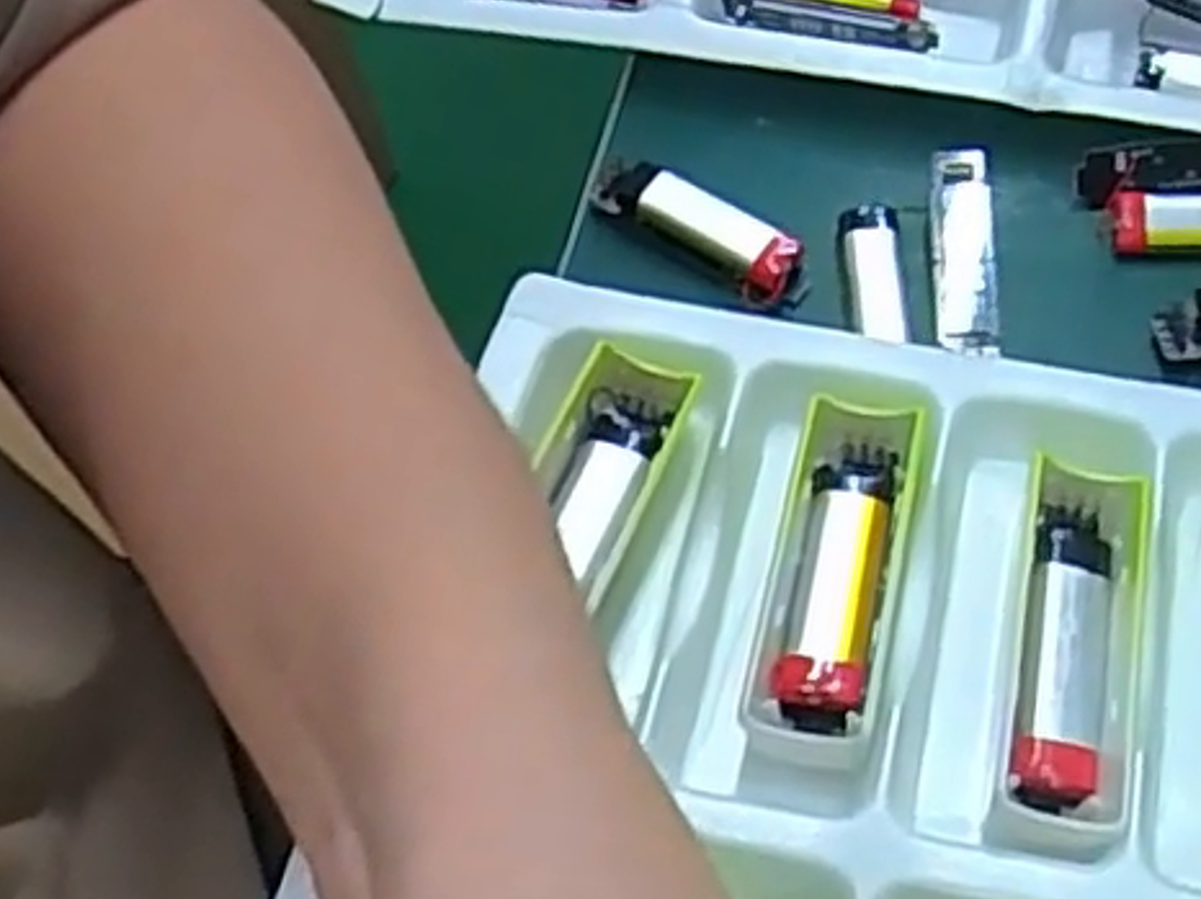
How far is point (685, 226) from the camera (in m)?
0.424
